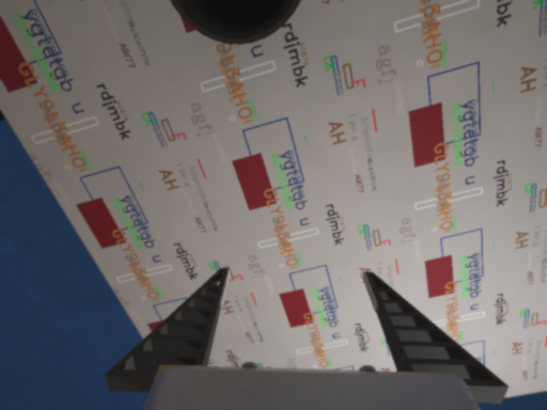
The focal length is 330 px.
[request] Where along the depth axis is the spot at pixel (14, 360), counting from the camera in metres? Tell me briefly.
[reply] Maybe 1.626 meters.
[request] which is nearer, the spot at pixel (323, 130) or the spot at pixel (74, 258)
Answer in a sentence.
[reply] It looks like the spot at pixel (323, 130) is nearer.
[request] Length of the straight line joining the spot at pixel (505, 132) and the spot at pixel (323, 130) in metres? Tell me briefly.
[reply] 0.186 meters
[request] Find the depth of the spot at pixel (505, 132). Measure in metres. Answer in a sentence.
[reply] It's 0.332 meters away.
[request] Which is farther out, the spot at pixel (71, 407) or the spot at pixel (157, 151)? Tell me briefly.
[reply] Farther: the spot at pixel (71, 407)
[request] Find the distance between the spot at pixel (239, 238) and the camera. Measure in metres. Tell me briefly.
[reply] 0.385 meters or so.
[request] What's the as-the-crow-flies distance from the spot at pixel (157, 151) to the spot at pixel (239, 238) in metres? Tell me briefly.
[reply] Around 0.133 meters, point to point.
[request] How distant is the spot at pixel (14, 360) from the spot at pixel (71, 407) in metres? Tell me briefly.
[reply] Just about 0.409 meters.
